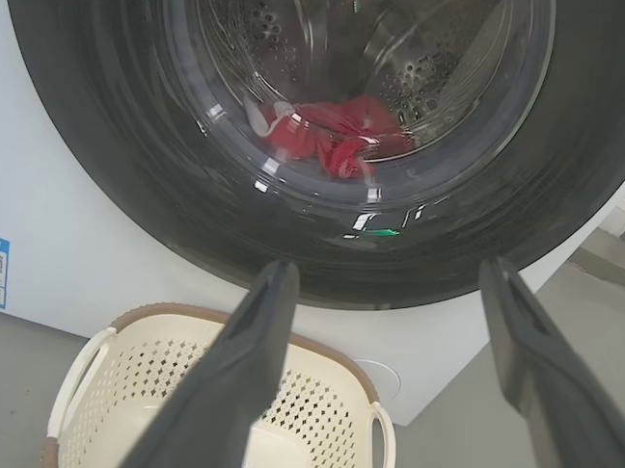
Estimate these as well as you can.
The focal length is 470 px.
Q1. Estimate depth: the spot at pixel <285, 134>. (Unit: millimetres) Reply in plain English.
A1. The spot at pixel <285, 134> sits 497 millimetres from the camera.

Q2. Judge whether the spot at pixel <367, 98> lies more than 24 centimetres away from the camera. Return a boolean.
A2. true

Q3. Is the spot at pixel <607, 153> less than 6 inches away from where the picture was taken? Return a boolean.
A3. false

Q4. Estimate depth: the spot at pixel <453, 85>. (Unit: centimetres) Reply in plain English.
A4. The spot at pixel <453, 85> has a depth from the camera of 44.1 centimetres.

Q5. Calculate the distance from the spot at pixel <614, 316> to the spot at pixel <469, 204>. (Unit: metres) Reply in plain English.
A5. The vector from the spot at pixel <614, 316> to the spot at pixel <469, 204> has a length of 1.239 metres.

